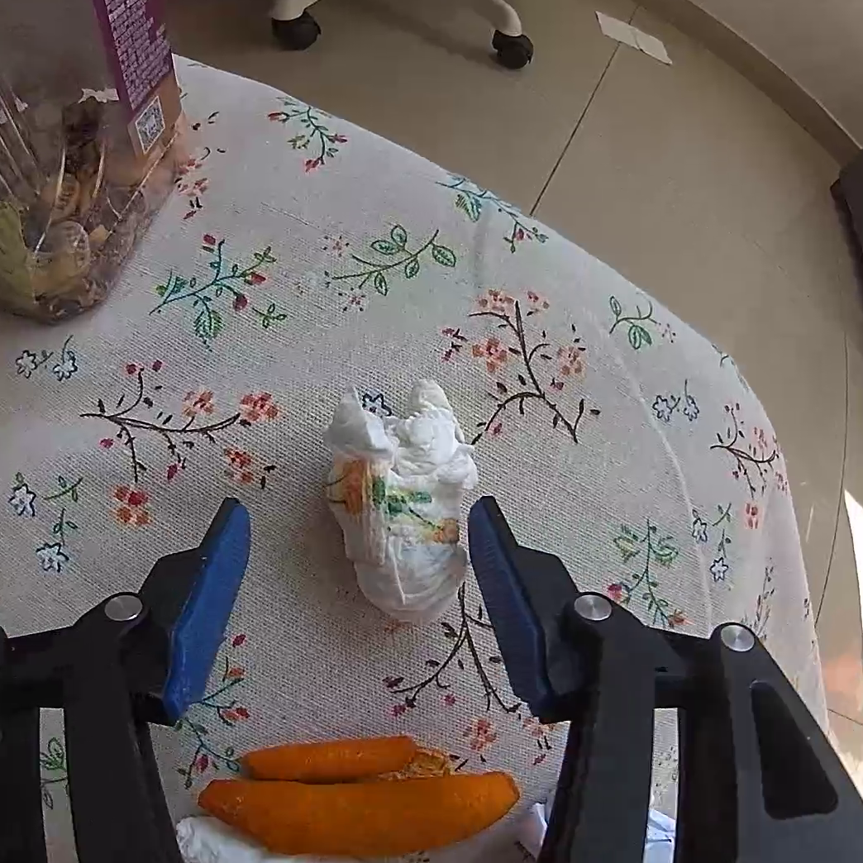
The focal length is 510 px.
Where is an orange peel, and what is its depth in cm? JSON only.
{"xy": [356, 796], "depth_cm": 9.1}
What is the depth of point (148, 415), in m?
0.138
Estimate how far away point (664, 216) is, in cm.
57.2
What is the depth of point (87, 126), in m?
0.114
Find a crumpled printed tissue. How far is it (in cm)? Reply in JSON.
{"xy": [406, 507], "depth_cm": 11.2}
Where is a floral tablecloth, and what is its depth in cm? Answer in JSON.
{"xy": [34, 424], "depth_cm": 13.1}
